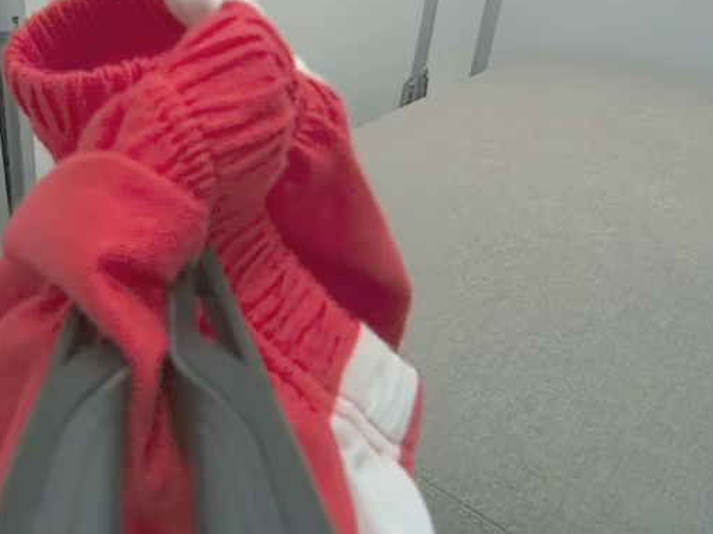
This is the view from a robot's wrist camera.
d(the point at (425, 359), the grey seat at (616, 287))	7 inches
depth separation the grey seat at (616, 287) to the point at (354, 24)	27 inches
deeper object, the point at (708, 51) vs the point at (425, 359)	The point at (708, 51)
